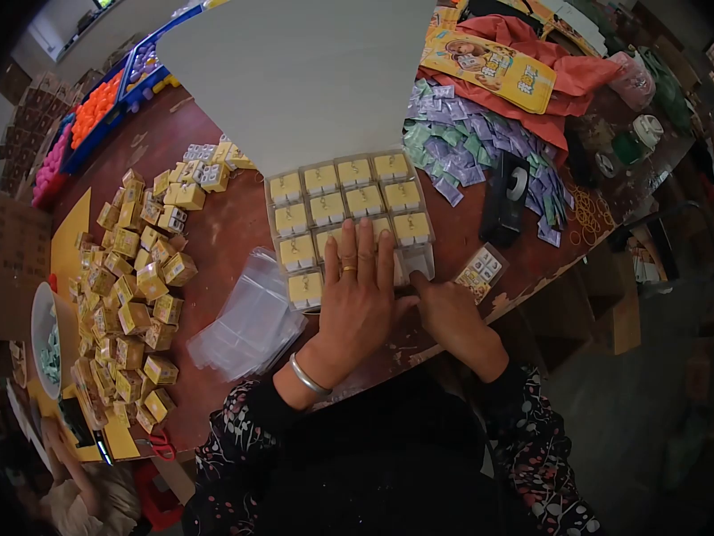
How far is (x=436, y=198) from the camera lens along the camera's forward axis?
0.438 meters

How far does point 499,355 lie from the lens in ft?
0.979

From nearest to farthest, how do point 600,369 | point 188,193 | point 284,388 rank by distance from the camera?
point 284,388 < point 188,193 < point 600,369

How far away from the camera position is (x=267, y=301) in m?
0.402

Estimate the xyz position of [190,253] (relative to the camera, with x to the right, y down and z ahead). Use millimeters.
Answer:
(-315, -28, 449)

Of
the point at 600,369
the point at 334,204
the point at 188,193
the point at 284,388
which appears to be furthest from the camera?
the point at 600,369

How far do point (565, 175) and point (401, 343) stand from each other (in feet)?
1.615

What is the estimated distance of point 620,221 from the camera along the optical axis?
0.406m

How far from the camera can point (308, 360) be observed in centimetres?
27.8

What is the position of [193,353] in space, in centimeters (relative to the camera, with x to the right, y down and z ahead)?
(-27.9, 14.4, 38.9)

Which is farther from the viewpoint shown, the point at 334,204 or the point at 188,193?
the point at 188,193

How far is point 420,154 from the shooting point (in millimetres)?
452

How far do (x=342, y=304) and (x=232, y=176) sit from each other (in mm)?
354

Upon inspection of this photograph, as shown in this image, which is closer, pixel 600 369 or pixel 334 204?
pixel 334 204

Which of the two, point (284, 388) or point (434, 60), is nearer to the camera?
point (284, 388)

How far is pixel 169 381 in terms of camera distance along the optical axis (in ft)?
1.233

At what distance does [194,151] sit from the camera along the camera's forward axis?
44.4 cm

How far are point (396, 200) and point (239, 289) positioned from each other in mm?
275

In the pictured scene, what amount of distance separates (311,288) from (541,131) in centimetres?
50.5

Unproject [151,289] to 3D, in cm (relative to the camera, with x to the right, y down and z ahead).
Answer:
(-35.1, 3.5, 37.0)

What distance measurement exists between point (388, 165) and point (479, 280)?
21.1 cm

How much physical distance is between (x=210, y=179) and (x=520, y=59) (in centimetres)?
69.7

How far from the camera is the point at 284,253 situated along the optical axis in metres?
0.350
